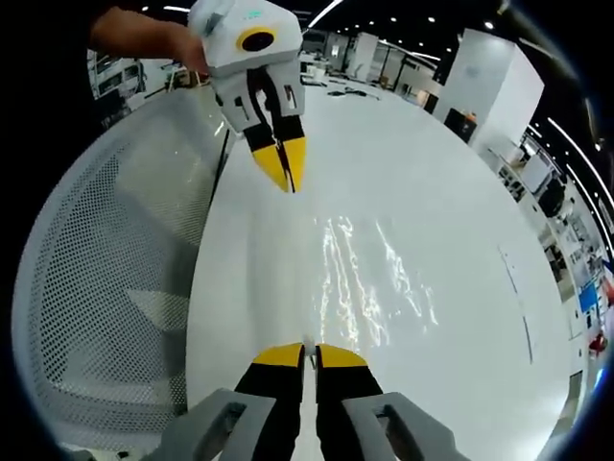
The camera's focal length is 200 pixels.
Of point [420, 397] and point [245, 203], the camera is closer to point [420, 397].
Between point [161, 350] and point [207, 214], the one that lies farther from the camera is point [207, 214].
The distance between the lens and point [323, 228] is 26 centimeters.
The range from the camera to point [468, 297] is 23 centimeters.
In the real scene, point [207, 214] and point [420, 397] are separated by 36 centimeters, point to point.
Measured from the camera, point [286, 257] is 22 centimeters away.
